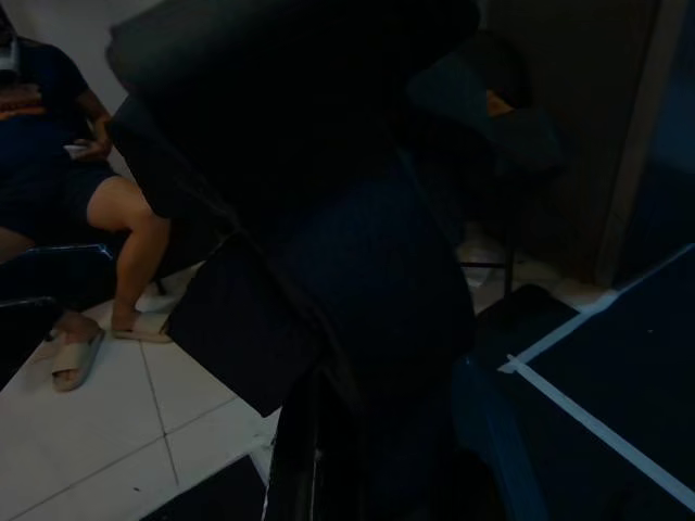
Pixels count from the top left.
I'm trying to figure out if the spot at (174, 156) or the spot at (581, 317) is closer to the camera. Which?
The spot at (174, 156).

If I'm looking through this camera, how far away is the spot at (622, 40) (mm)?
946 mm.

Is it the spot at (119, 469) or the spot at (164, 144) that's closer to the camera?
The spot at (164, 144).

